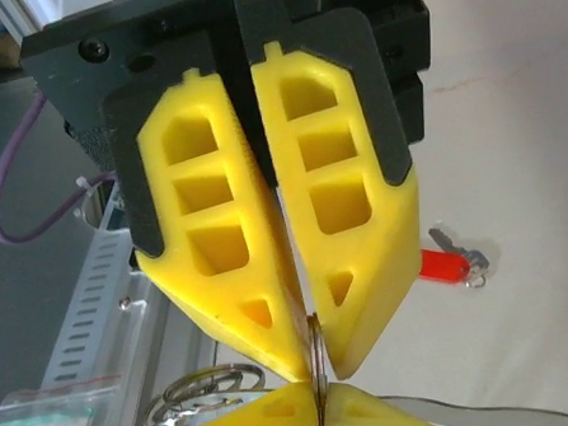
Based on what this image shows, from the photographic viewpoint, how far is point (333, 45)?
102 mm

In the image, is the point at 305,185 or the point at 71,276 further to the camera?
the point at 71,276

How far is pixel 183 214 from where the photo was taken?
0.098 metres

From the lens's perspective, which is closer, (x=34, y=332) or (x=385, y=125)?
(x=385, y=125)

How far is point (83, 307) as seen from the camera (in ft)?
1.311

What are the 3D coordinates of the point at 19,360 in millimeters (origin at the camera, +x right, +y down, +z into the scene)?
(-197, 110, 379)

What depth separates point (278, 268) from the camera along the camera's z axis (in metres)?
0.093

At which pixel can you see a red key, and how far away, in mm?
[445, 265], 327 mm

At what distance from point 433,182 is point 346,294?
31.9cm

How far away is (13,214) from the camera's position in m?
0.507

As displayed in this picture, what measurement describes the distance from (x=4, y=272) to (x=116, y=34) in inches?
15.97

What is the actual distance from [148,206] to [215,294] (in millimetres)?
22

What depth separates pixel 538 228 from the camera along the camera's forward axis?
0.332m

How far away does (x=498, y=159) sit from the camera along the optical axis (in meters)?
0.384

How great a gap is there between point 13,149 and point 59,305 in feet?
0.422

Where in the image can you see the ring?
(315, 363)

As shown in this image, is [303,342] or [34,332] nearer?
[303,342]

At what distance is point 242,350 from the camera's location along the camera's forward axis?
9.5 centimetres

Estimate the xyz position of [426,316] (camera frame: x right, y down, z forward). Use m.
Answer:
(0.091, 0.066, 0.311)
